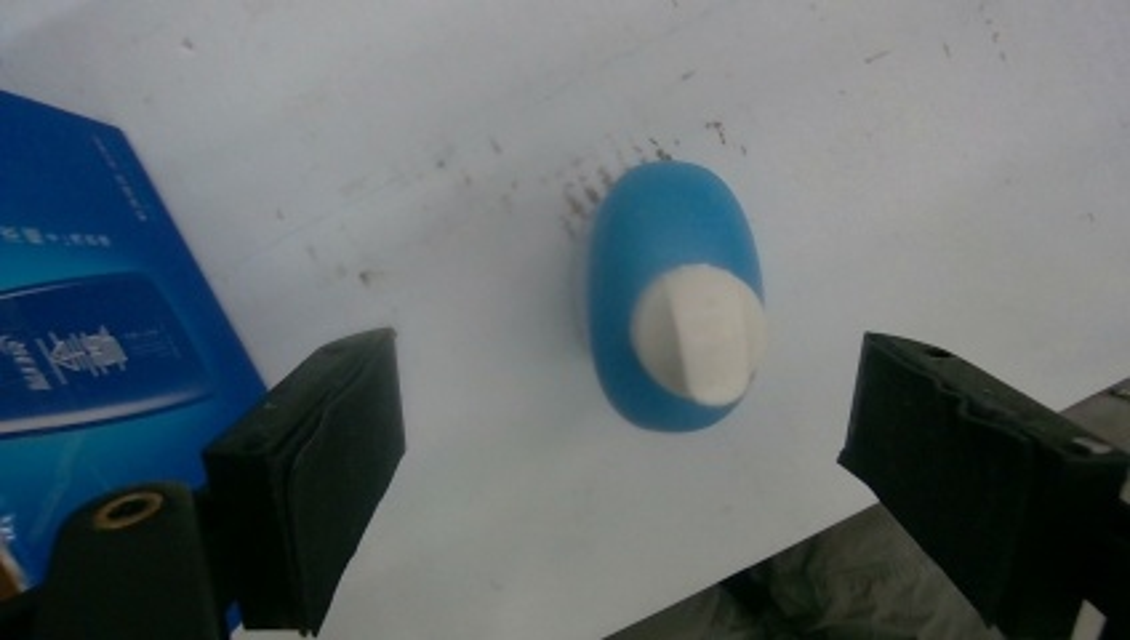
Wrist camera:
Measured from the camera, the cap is 134 millimetres away.
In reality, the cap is 31 millimetres wide.
